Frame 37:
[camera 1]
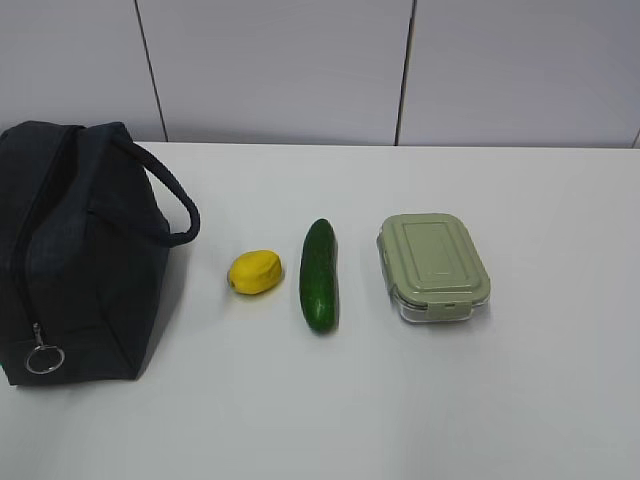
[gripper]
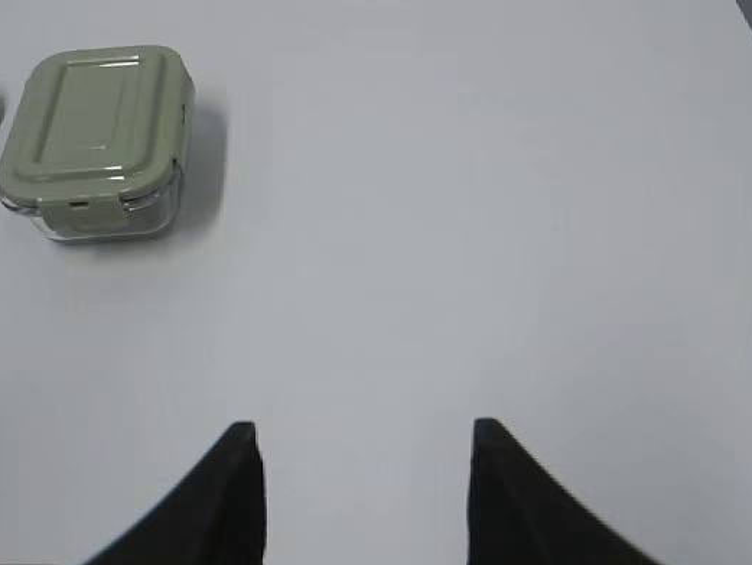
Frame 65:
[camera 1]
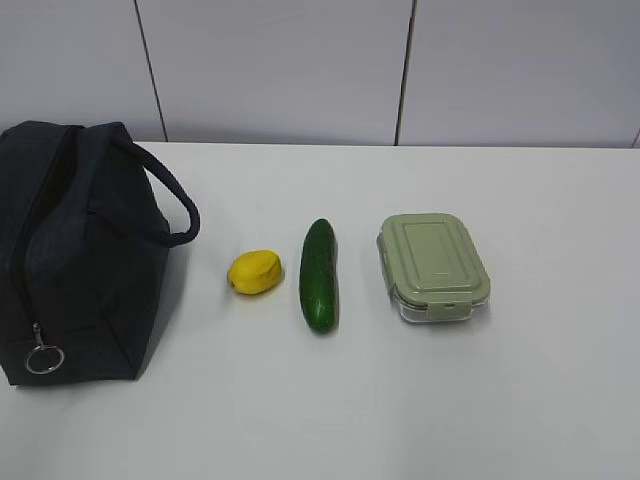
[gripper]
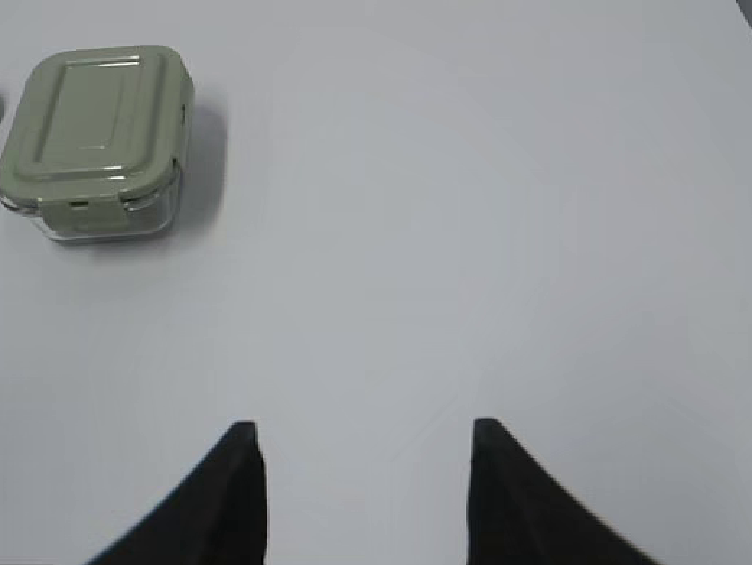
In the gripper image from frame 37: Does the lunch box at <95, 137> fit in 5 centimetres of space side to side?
nope
